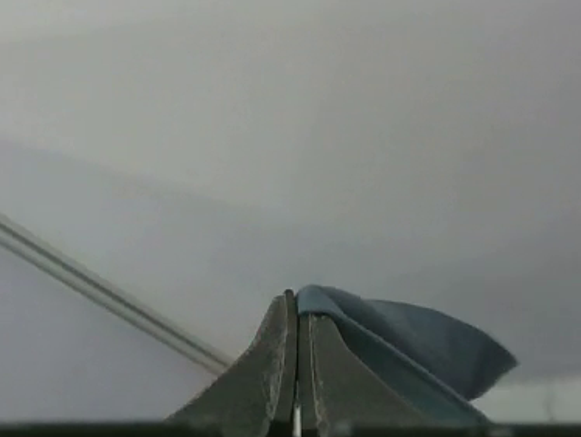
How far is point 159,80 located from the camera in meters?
0.536

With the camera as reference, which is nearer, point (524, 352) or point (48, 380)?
point (524, 352)

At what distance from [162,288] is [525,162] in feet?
1.919

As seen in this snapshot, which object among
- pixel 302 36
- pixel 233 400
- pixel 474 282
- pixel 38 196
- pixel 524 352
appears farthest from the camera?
pixel 38 196

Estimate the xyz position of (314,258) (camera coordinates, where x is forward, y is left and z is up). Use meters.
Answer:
(0.677, -0.027, -0.045)

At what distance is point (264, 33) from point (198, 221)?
0.984 feet

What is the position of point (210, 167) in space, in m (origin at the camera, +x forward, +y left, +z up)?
(0.611, 0.079, 0.051)

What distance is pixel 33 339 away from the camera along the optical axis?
87.3 centimetres

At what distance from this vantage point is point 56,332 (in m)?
0.895

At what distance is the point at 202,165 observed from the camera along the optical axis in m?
0.613

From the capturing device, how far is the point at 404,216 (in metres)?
0.561

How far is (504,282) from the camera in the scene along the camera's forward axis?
585mm

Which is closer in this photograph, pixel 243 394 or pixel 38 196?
pixel 243 394

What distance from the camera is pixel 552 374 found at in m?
0.688

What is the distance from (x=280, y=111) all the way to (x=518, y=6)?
0.211 m

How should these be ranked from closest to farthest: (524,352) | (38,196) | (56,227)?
(524,352) → (38,196) → (56,227)

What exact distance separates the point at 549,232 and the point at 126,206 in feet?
1.559

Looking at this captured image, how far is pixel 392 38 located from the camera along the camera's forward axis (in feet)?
1.359

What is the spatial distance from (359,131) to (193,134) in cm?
17.0

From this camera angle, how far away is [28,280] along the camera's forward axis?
2.917ft

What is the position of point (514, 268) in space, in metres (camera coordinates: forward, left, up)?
(0.560, -0.210, -0.047)

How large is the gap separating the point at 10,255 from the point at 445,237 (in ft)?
2.080

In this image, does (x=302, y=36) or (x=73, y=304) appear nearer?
(x=302, y=36)
